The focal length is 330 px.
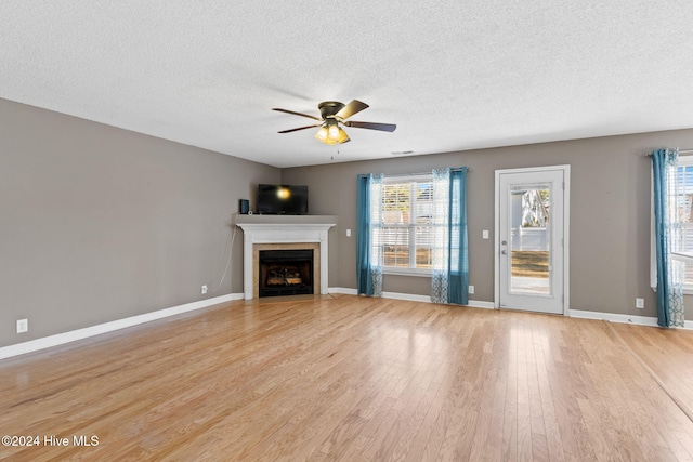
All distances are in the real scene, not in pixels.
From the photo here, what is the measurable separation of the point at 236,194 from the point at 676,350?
6171mm

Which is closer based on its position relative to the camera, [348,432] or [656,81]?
[348,432]

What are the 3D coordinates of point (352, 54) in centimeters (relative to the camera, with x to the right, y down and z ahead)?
(4, -126, 237)

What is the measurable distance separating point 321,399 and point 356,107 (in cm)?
238

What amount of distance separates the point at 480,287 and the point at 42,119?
19.5 feet

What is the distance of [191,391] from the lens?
8.42ft

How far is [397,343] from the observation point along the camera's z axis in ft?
11.9

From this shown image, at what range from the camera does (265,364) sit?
3.07 m

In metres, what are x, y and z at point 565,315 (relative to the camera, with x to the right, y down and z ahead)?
(3.10, 1.19, 4.69)

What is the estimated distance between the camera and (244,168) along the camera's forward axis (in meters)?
6.02

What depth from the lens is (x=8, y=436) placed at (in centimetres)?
201

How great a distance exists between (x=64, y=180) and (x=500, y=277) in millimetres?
5794

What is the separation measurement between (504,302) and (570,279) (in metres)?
0.94

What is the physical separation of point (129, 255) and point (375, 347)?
3309 mm

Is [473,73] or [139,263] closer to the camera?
[473,73]

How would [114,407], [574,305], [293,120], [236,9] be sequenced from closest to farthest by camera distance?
[236,9] → [114,407] → [293,120] → [574,305]

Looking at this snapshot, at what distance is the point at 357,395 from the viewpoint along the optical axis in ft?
8.21

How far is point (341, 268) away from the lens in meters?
6.38

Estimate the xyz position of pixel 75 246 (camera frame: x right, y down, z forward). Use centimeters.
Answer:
(-304, 17, 371)

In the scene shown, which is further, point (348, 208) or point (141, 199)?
point (348, 208)

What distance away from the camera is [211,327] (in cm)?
419

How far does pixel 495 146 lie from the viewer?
505cm

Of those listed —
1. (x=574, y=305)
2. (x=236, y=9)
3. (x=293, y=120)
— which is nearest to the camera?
(x=236, y=9)
